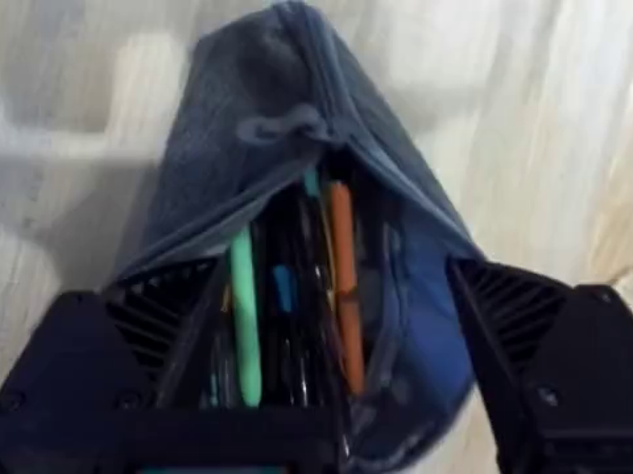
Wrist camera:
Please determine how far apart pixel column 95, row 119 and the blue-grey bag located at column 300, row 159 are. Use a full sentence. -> Measured in 3D, the distance from pixel column 95, row 119 to the blue-grey bag located at column 300, row 159 is 96 mm.
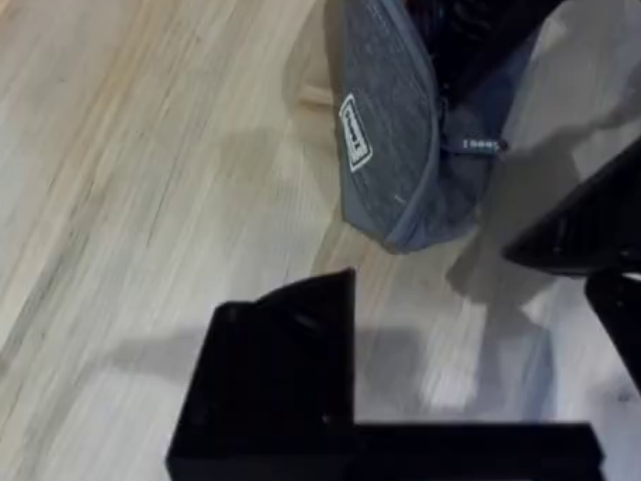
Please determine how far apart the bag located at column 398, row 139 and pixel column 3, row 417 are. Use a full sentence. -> Measured in 3D, the distance from the bag located at column 398, row 139 to pixel column 3, row 417 is 247 mm.
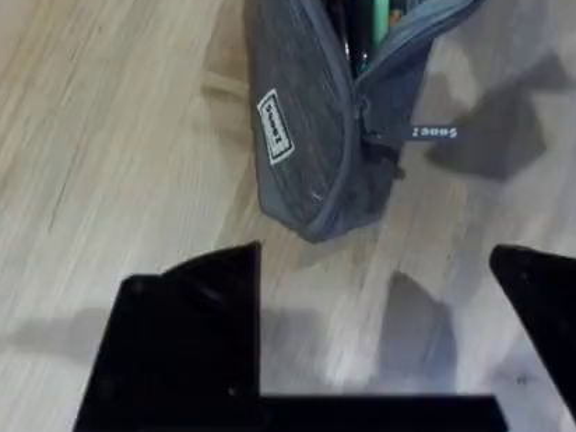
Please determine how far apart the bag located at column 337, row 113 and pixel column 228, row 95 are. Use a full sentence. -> Measured in 3D, the distance from the bag located at column 337, row 113 to pixel column 228, row 95 is 99 mm.
